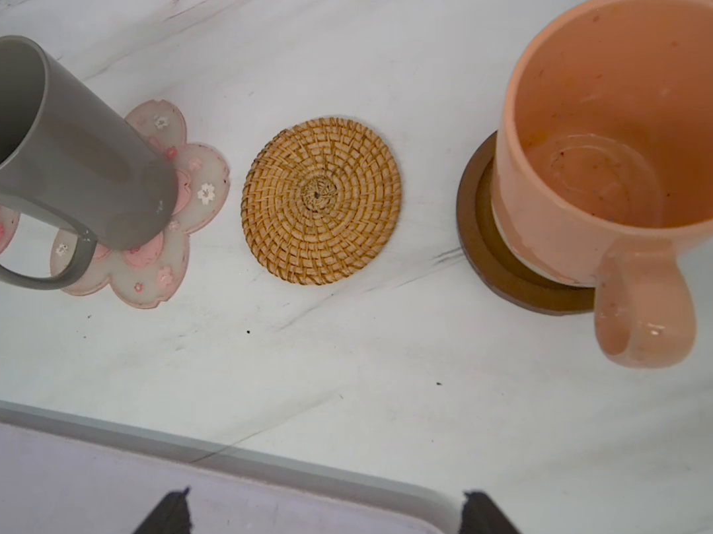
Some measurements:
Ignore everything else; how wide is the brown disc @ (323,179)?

Approximately 0.106m.

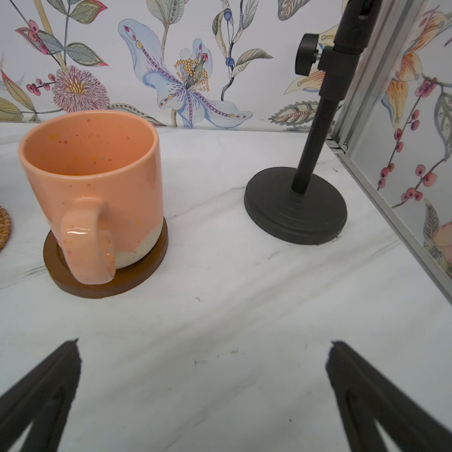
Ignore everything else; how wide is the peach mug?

Approximately 0.080m.

